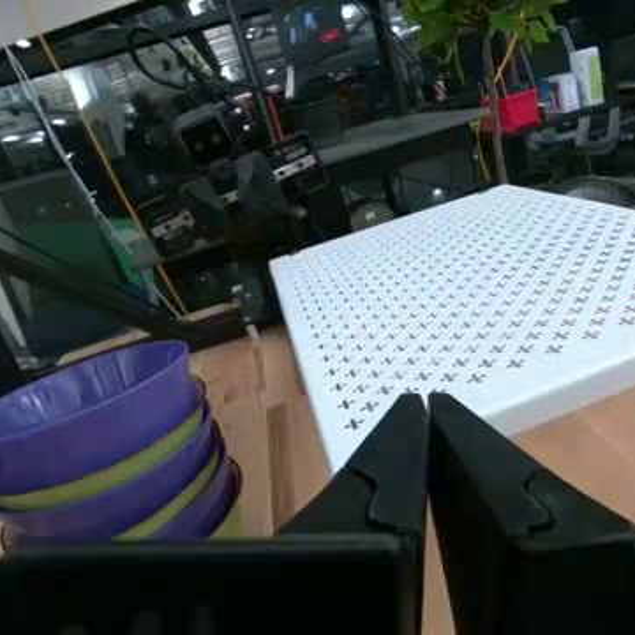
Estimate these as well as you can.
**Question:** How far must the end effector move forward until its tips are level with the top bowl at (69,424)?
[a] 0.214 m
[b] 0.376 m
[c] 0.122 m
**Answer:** c

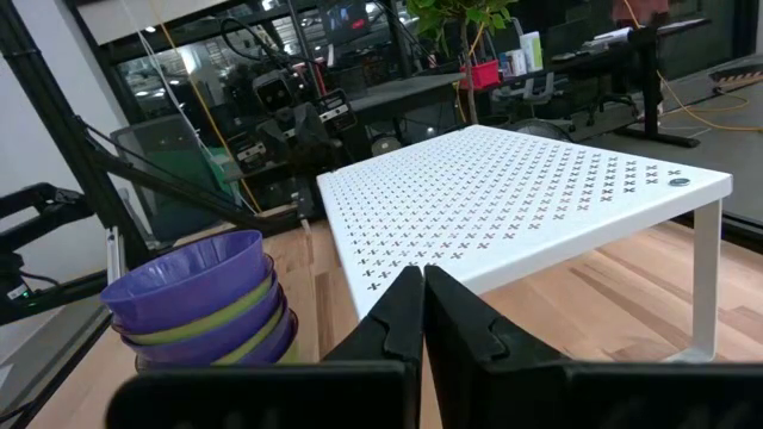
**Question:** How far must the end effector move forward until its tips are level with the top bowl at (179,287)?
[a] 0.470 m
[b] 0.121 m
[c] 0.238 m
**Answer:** b

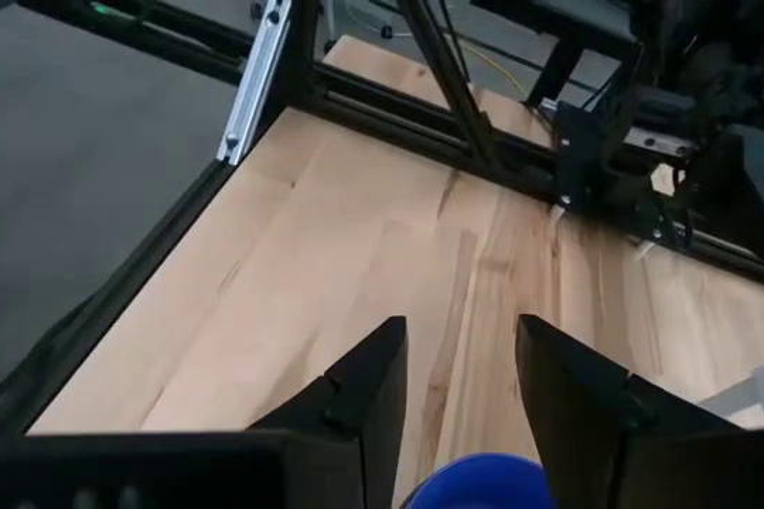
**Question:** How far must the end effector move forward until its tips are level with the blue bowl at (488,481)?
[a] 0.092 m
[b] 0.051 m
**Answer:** a

